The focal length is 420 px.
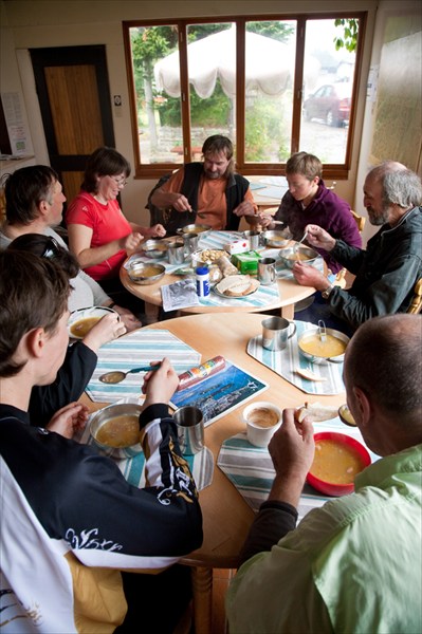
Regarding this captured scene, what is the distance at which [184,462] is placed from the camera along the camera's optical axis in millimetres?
995

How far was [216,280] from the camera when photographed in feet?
7.27

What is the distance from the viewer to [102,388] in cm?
142

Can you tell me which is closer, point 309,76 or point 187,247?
point 187,247

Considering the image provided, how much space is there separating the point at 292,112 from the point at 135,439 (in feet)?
16.6

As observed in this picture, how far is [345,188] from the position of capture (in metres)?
5.36

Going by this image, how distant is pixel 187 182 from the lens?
10.7ft

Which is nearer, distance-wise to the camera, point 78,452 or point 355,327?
point 78,452

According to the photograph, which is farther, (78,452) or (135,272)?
(135,272)

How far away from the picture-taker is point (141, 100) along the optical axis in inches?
208

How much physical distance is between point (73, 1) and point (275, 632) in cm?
605

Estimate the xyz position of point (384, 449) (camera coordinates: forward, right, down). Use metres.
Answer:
(0.81, 0.33, 0.25)

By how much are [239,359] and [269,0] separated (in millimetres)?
4796

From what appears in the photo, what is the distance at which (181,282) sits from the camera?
221 cm

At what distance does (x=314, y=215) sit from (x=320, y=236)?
0.31 meters

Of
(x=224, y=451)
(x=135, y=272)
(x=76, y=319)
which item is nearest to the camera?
(x=224, y=451)

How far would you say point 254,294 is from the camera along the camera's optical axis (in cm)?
209

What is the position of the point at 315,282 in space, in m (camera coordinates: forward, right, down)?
(2.10, 0.52, -0.17)

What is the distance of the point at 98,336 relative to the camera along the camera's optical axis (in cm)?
154

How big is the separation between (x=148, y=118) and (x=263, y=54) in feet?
5.18

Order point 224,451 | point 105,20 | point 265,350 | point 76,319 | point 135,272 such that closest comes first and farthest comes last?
point 224,451 → point 265,350 → point 76,319 → point 135,272 → point 105,20

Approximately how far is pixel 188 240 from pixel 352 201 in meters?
3.52

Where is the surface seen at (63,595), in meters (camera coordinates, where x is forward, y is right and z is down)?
(0.75, -0.26, 0.49)
